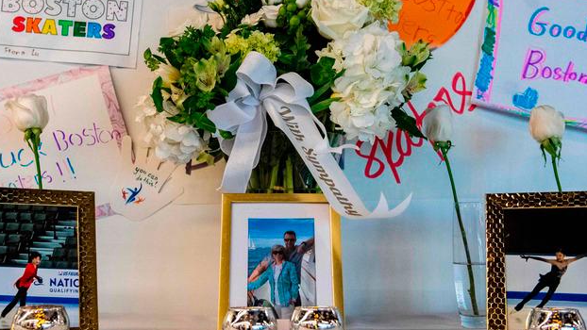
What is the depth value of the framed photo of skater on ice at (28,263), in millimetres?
1715 millimetres, roughly.
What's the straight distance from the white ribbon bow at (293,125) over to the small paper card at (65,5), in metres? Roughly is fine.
Around 0.59 metres.
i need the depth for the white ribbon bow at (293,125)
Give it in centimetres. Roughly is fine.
Depth: 175 centimetres.
